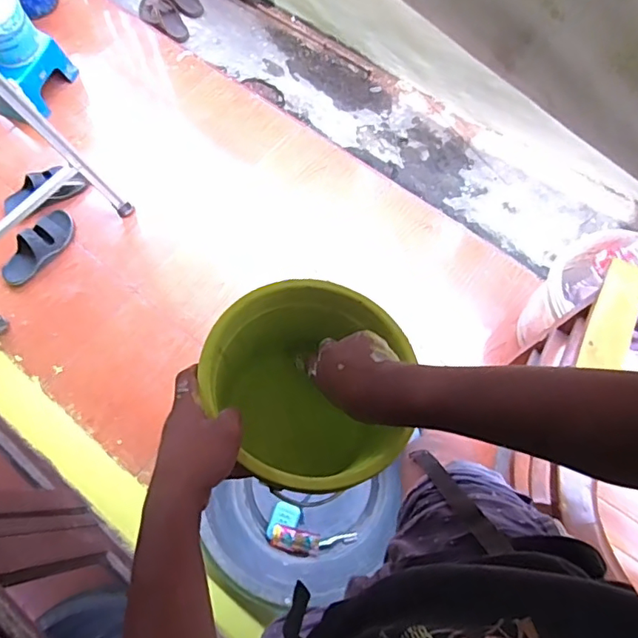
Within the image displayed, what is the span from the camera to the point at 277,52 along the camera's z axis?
85.90 inches

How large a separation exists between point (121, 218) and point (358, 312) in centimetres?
144.7

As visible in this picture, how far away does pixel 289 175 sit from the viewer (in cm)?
196.1

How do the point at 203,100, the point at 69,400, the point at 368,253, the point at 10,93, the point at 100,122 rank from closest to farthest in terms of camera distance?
the point at 10,93
the point at 69,400
the point at 368,253
the point at 203,100
the point at 100,122

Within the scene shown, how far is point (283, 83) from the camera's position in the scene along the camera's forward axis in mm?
2103

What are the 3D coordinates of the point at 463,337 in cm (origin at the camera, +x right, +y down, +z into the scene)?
(47.1, 5.8, 169.9)

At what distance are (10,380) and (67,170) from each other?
67.4 centimetres

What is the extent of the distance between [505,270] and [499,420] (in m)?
1.385

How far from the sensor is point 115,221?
1.785m

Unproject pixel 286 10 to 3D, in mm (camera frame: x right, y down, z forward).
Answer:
(-140, -1350, 2251)

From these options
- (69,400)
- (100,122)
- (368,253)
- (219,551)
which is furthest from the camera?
(100,122)

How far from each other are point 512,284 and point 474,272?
12.6cm

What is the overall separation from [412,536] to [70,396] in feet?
4.348

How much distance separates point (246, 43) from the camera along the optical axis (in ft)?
7.281

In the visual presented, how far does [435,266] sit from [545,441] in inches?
55.20

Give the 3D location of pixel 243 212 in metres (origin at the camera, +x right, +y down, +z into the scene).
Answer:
(-0.277, -0.392, 1.902)

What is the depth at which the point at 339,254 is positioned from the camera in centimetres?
179.2

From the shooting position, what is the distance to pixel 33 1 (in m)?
2.201

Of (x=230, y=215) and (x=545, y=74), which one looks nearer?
(x=545, y=74)

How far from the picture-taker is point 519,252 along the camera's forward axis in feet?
5.690

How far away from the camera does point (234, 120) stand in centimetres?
203.9

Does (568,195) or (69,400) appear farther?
(568,195)

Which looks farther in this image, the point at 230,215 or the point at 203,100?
the point at 203,100
